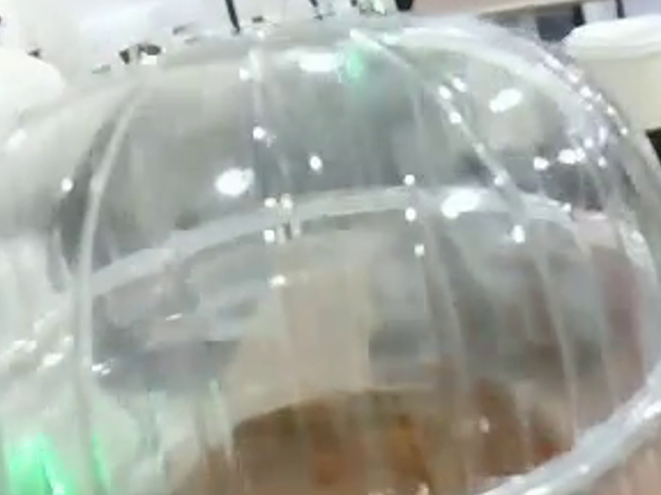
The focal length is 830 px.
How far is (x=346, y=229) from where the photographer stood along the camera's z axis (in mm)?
77

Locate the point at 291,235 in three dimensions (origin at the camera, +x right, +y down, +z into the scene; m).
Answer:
(-0.004, -0.001, 0.077)

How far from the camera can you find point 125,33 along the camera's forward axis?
2.343 metres

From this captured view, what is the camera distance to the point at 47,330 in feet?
0.256

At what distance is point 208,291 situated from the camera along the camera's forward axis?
0.076m

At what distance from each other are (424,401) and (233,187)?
1.08 inches

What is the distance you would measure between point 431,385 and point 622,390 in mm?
19

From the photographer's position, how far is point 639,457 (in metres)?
0.071

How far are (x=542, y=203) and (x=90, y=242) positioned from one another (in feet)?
0.145

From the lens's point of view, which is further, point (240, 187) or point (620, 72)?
point (620, 72)

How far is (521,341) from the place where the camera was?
7.3 cm

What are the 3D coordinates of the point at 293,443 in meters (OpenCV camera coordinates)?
(-0.003, 0.017, 0.071)

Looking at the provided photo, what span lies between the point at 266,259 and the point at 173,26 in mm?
2510

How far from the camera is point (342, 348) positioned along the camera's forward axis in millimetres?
73

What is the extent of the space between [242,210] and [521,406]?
0.032m

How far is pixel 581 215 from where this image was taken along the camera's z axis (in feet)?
0.259

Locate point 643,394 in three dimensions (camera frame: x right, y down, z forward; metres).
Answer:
(0.030, 0.014, 0.075)

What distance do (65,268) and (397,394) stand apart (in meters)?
0.035

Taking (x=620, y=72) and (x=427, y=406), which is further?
(x=620, y=72)

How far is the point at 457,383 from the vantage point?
7.2 cm
